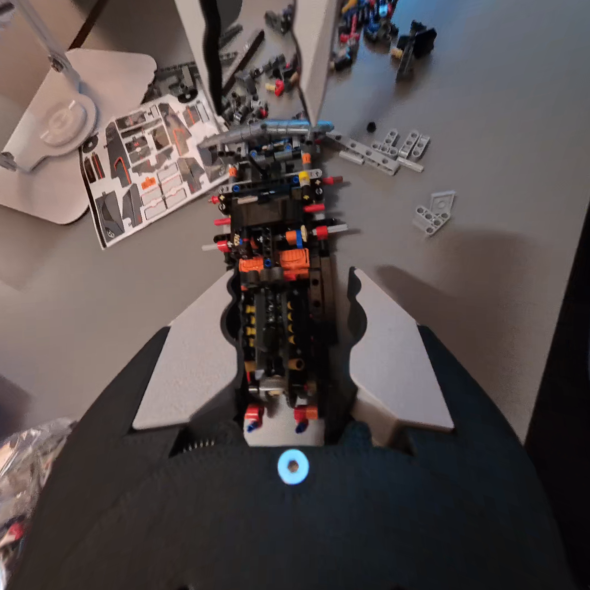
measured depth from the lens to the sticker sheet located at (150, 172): 26.1 centimeters.
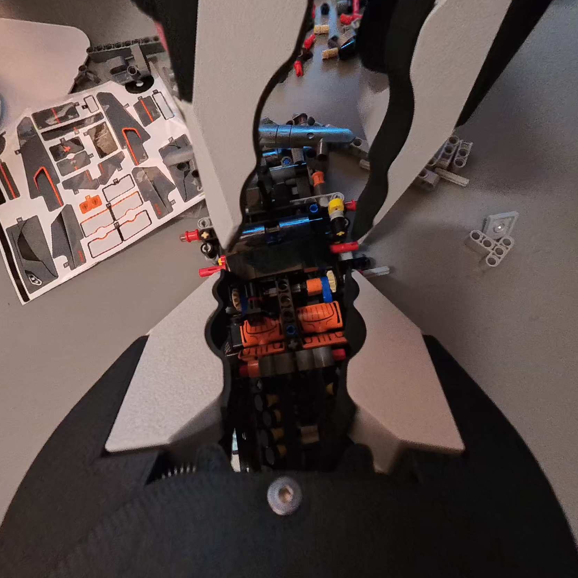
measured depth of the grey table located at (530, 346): 16.2 centimeters.
